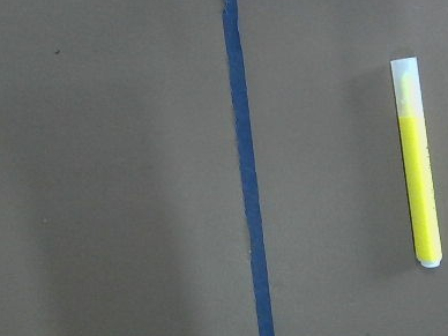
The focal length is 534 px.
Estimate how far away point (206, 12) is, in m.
0.33
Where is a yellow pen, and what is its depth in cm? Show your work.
Location: (417, 163)
Edges: (403, 59), (430, 267)
Size in the image = sqrt((430 - 403)**2 + (267 - 59)**2) = 210 px
Real size ~ 13.4 cm
Depth = focal length * real size / size in the image = 534 * 13.4 / 210 = 34.1 cm
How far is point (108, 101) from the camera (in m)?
0.34
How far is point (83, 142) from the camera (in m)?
0.34
